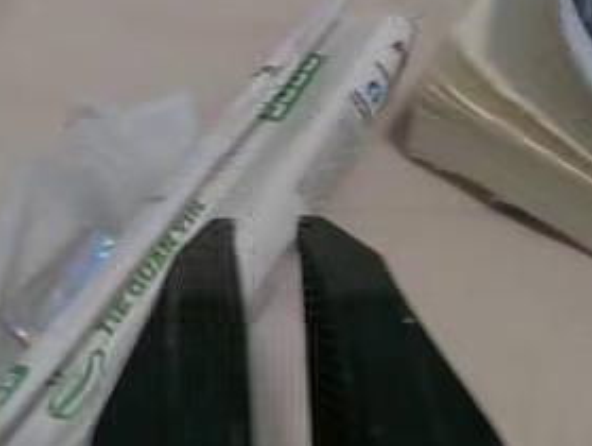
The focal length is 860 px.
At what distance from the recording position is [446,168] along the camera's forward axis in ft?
0.593

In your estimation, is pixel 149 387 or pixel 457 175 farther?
pixel 457 175

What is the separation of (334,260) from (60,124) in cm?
9.6

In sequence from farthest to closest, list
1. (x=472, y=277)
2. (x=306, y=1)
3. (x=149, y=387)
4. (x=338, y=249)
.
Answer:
1. (x=306, y=1)
2. (x=472, y=277)
3. (x=338, y=249)
4. (x=149, y=387)

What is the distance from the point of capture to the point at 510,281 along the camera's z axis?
0.168 m

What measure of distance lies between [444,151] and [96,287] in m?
0.084

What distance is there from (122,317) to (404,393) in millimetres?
52

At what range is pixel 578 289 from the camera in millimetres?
169

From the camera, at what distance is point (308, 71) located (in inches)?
6.77

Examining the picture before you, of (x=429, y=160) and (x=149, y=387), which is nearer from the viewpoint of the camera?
(x=149, y=387)

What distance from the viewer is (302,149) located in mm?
156

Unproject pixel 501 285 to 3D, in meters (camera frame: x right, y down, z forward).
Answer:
(0.037, 0.011, 0.167)

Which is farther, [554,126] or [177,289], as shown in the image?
[554,126]

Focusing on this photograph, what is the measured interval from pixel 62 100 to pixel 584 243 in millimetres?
107

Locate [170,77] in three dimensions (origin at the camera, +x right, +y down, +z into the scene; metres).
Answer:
(-0.027, -0.031, 0.183)

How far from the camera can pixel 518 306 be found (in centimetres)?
16.5

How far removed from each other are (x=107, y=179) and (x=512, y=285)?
0.077 metres

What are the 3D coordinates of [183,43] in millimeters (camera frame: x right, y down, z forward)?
(-25, -40, 189)

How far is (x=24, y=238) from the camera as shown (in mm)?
154

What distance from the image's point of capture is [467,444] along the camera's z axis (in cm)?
7.6

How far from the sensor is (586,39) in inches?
7.08

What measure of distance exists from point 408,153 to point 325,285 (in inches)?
3.82

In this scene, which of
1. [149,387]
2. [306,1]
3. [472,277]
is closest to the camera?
[149,387]
